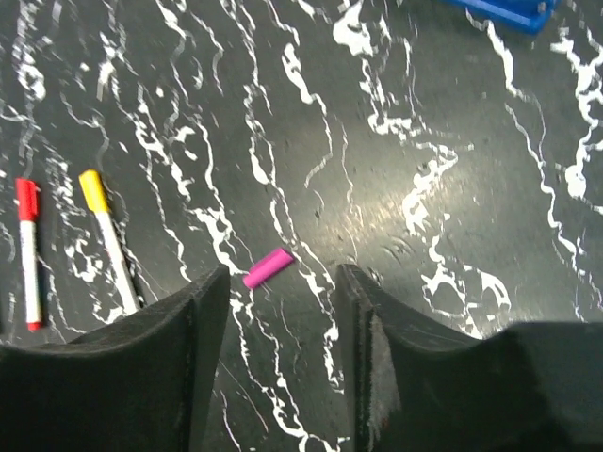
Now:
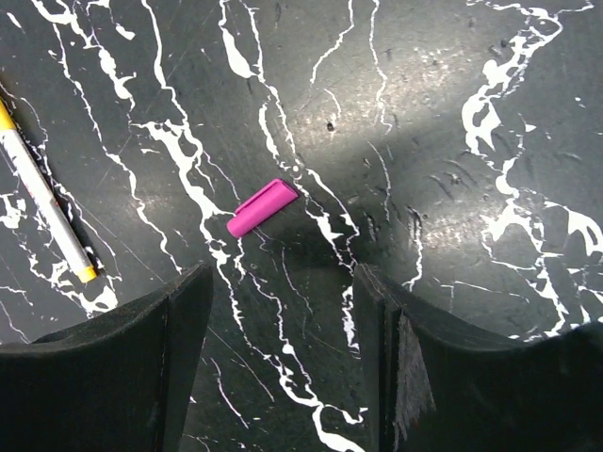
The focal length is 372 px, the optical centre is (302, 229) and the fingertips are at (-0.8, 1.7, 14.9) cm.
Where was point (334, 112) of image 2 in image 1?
[319, 205]
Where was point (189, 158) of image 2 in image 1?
[222, 234]
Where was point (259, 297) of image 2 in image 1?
[262, 337]
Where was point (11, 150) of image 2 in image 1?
[102, 224]
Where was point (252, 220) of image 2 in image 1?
[261, 277]
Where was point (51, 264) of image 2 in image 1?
[109, 309]
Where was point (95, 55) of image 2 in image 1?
[169, 167]
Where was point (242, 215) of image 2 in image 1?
[254, 273]
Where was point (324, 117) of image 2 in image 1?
[313, 208]
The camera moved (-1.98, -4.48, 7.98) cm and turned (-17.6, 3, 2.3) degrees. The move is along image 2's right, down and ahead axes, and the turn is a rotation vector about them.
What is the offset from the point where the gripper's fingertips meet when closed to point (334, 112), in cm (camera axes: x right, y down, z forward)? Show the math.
Same point in image 1: (319, 205)
Lens distortion: small
Corrected for the turn = (319, 205) rotated by (17.6, -3, -2.3) degrees = (296, 84)
Parallax in x = 296 - 334 = -38 px
Pixels from centre = 296 - 302 = -6 px
Depth = (focal length * move right - pixels from centre * move ahead) / parallax = (372 * (-1.98) - (-6) * 7.98) / (-38) = (-736.56 - (-47.88)) / (-38) = -688.68 / (-38) = 18.1 cm
Right of the camera = (x - centre x) * depth / focal length = (334 - 302) * 18.1 / 372 = 1.6 cm
Down from the camera = (y - centre y) * depth / focal length = (112 - 229) * 18.1 / 372 = -5.7 cm
Offset = (right, down, depth) - fingertips = (1.6, -5.7, 18.1) - (-0.8, 1.7, 14.9) = (2.4, -7.4, 3.2) cm
If I closed now, would that point be between the fingertips? no
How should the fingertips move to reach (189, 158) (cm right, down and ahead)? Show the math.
Same point in image 1: (222, 234)
Lens distortion: small
Corrected for the turn = (222, 234) rotated by (17.6, -3, -2.3) degrees = (195, 120)
Parallax in y = 120 - 158 = -38 px
Pixels from centre = 120 - 229 = -109 px
Depth = (focal length * move down - pixels from centre * move ahead) / parallax = (372 * (-4.48) - (-109) * 7.98) / (-38) = (-1666.56 - (-869.82)) / (-38) = -796.74 / (-38) = 21.0 cm
Right of the camera = (x - centre x) * depth / focal length = (189 - 302) * 21.0 / 372 = -6.4 cm
Down from the camera = (y - centre y) * depth / focal length = (158 - 229) * 21.0 / 372 = -4.0 cm
Offset = (right, down, depth) - fingertips = (-6.4, -4.0, 21.0) - (-0.8, 1.7, 14.9) = (-5.6, -5.7, 6.1) cm
If I closed now, would that point be between the fingertips? no
